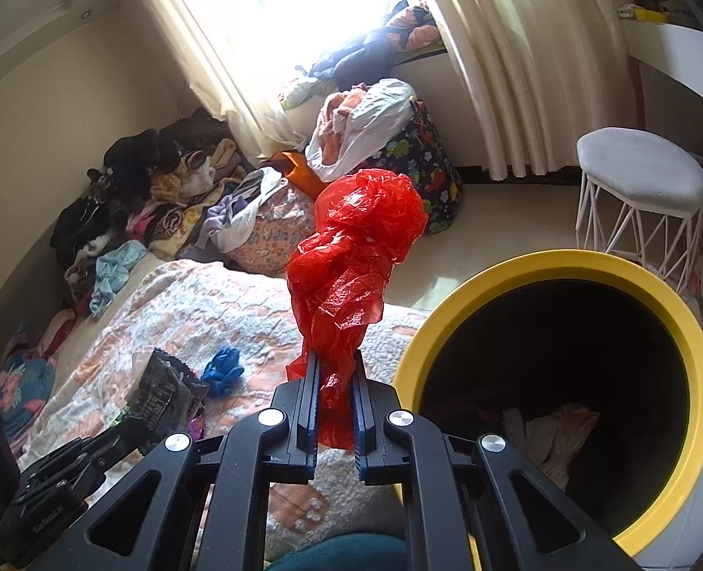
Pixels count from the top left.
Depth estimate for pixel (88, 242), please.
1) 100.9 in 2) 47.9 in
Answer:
2) 47.9 in
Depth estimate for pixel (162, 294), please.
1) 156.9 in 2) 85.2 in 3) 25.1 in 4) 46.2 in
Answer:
3) 25.1 in
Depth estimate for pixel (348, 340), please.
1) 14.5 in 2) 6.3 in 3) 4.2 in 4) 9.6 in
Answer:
3) 4.2 in
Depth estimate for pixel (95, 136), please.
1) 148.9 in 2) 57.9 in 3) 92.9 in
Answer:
2) 57.9 in
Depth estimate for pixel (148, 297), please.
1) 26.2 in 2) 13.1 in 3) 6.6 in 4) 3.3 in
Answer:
1) 26.2 in
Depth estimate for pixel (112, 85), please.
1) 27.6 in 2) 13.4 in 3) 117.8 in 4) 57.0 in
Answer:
4) 57.0 in
